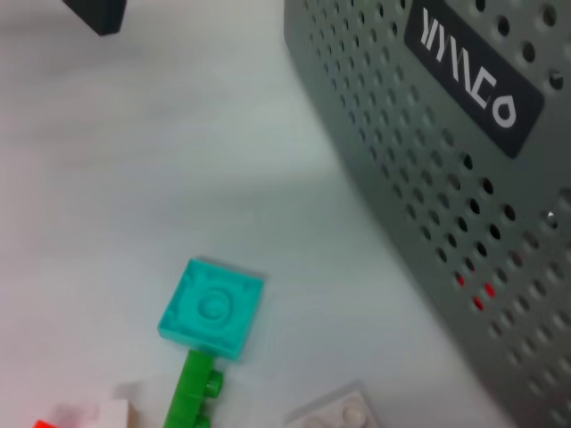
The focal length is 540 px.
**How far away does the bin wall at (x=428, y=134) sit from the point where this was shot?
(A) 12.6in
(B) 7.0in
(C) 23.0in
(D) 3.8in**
B

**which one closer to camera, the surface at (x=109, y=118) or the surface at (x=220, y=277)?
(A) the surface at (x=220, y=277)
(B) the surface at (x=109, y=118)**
A

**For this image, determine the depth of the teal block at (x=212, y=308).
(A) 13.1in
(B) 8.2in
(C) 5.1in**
B

